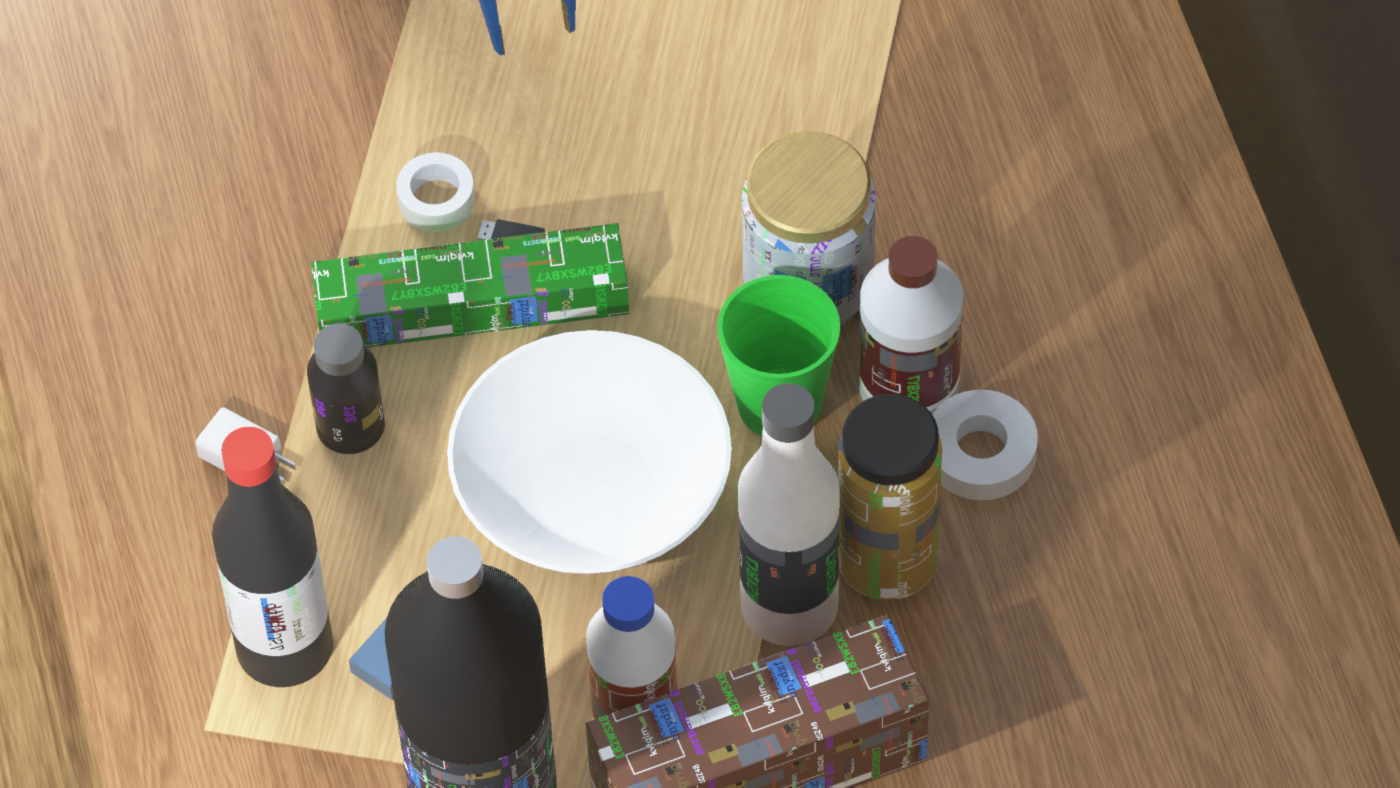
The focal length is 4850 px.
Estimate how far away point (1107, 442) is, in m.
3.040
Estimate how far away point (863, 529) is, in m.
2.912
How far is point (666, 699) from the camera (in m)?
2.861
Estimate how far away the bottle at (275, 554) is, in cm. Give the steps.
Physical size ≈ 5.9 cm
Edge pixels: (218, 566), (316, 546)
Apparent size = √((316 − 218)² + (566 − 546)²) = 100 px
Depth = focal length × physical size ÷ apparent size = 4850 × 5.9 ÷ 100 = 286.1 cm
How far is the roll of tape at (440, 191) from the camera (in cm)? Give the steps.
Physical size ≈ 4.8 cm
Edge pixels: (398, 197), (473, 187)
Apparent size = √((473 − 398)² + (197 − 187)²) = 76 px
Depth = focal length × physical size ÷ apparent size = 4850 × 4.8 ÷ 76 = 306.3 cm
